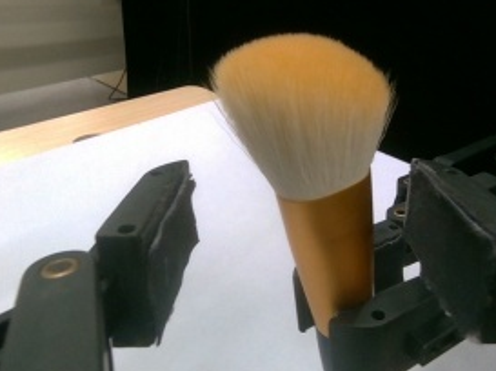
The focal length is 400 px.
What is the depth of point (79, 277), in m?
0.061
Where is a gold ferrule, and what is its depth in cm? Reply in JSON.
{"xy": [329, 228], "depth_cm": 8.6}
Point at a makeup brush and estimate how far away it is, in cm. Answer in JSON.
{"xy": [306, 95], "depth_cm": 7.2}
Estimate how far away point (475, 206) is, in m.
0.077
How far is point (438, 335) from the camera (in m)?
0.102
